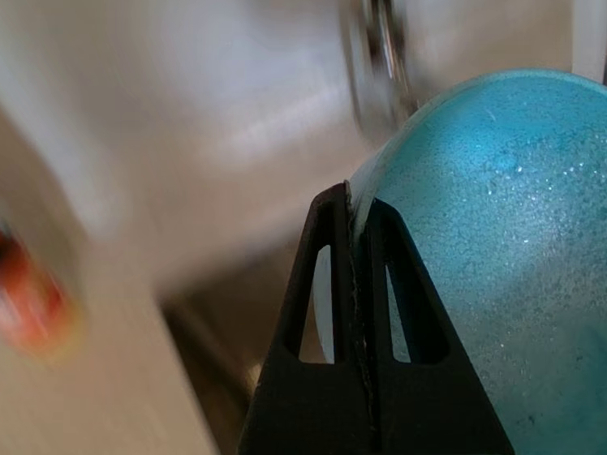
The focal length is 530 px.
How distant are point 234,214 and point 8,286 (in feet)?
0.591

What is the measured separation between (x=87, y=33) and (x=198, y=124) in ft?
0.396

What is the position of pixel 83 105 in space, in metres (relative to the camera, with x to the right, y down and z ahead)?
(-0.169, -0.094, 0.402)

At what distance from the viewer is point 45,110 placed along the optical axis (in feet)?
1.281

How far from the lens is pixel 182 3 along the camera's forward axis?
393mm

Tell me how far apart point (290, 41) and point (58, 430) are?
35.5 centimetres

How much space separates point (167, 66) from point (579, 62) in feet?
1.246

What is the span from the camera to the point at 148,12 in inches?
15.14

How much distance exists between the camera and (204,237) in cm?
43.7

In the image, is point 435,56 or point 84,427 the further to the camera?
point 435,56

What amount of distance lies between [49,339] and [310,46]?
31.9cm

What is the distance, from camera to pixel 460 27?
0.506m

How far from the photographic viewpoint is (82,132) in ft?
1.362

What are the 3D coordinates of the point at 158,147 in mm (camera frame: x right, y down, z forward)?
(-125, -70, 455)

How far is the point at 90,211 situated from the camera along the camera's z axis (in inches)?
17.78

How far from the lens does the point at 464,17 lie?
50.5 cm

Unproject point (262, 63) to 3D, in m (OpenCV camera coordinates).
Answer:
(-0.036, -0.143, 0.459)

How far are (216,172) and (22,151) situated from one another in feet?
0.512

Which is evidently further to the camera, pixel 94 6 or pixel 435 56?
pixel 435 56

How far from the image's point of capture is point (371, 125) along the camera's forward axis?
0.471 metres
